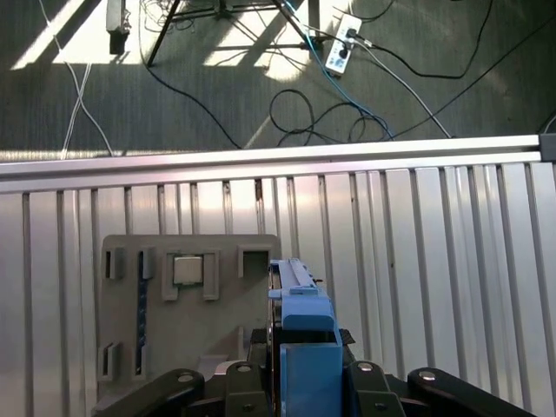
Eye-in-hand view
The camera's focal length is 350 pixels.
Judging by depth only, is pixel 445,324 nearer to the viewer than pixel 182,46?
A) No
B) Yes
B
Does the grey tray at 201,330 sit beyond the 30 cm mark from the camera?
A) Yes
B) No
A
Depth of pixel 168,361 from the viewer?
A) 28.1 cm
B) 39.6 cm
B
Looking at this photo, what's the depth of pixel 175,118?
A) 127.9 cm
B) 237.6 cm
A
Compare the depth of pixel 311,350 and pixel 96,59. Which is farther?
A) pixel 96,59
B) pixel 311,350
A
